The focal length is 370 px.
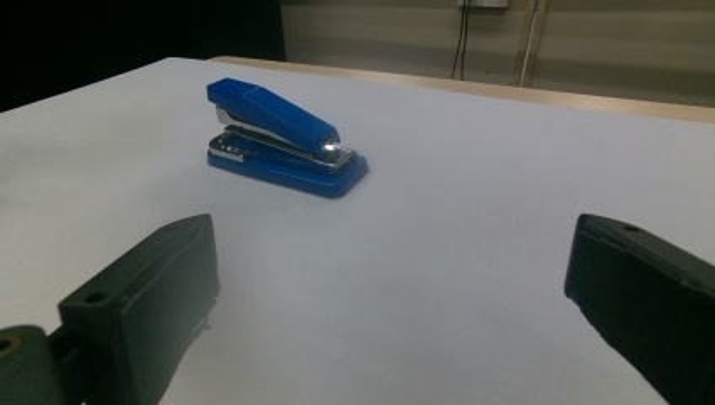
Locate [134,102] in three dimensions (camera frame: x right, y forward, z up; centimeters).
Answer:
(-26.9, 44.0, 12.1)

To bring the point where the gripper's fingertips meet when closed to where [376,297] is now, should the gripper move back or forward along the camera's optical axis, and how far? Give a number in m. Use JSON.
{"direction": "forward", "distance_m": 0.071}

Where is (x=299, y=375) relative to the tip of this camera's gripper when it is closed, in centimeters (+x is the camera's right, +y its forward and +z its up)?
(-3.3, 4.2, -6.7)

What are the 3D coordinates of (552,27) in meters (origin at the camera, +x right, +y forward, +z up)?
(0.672, 1.251, 0.598)

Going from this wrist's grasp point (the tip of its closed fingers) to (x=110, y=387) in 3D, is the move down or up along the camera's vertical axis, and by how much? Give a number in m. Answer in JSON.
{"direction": "down", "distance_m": 0.023}

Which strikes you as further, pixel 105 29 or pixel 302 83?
pixel 105 29

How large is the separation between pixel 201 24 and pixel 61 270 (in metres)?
0.993

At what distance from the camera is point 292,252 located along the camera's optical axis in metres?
0.214

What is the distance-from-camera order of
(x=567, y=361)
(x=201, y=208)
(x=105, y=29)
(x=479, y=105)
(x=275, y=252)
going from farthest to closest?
(x=105, y=29) > (x=479, y=105) > (x=201, y=208) > (x=275, y=252) > (x=567, y=361)

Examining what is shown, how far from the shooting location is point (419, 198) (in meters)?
0.248

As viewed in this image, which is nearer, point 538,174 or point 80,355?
point 80,355

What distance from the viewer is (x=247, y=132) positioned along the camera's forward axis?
28.8cm

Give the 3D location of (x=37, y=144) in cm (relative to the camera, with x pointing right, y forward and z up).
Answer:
(-31.5, 35.9, 5.7)

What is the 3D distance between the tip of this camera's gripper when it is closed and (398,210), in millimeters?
128

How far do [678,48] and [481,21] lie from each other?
611 millimetres

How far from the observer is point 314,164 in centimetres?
26.1

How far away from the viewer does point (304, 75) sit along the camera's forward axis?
0.480 meters

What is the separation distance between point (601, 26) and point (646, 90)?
0.272 m

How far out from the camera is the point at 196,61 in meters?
0.564

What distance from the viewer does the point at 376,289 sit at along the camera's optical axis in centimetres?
18.8

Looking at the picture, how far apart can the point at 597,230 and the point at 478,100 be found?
1.074ft

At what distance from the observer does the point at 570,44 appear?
4.119ft

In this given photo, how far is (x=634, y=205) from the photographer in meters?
0.228

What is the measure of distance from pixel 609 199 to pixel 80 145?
446 millimetres

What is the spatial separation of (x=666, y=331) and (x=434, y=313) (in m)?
0.115

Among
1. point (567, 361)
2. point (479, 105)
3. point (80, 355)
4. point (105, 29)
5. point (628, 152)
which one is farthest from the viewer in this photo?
point (105, 29)

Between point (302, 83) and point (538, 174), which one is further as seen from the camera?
point (302, 83)
